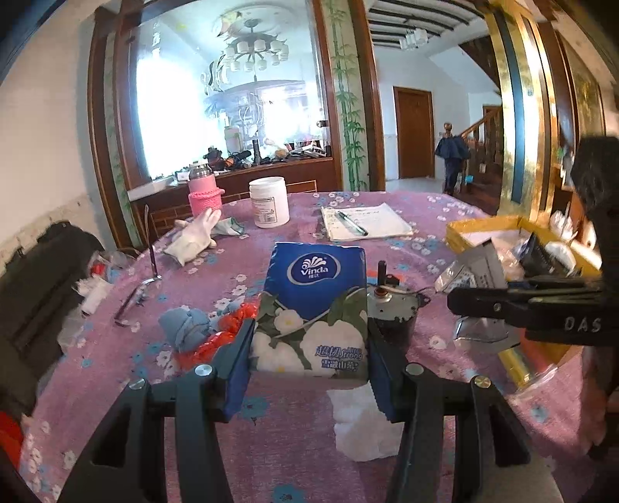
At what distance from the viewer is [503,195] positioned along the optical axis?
5.337 ft

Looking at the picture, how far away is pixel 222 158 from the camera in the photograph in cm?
118.5

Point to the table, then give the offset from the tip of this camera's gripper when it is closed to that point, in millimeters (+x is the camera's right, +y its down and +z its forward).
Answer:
[294,457], offset (-10, 109, 0)

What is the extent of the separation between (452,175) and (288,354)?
3418mm

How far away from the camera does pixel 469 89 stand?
11.119 feet

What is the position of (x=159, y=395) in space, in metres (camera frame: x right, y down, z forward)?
(-0.053, 0.047, 0.062)

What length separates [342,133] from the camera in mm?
1232

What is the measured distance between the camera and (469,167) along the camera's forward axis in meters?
2.79

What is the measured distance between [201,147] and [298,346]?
1536mm

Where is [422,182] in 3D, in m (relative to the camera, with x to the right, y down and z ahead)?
(2.280, -1.587, 4.222)

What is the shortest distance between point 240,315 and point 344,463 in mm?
171

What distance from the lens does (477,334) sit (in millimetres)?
125

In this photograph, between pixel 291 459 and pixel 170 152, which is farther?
pixel 170 152

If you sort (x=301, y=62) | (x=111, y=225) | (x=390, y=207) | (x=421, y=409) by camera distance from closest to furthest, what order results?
(x=421, y=409), (x=390, y=207), (x=301, y=62), (x=111, y=225)

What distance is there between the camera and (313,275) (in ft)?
0.38

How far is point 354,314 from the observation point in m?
0.10

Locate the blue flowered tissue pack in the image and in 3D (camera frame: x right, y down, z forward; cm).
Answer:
[315,306], at (0.3, 2.0, 10.6)

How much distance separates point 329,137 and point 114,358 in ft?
4.12

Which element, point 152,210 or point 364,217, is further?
point 152,210
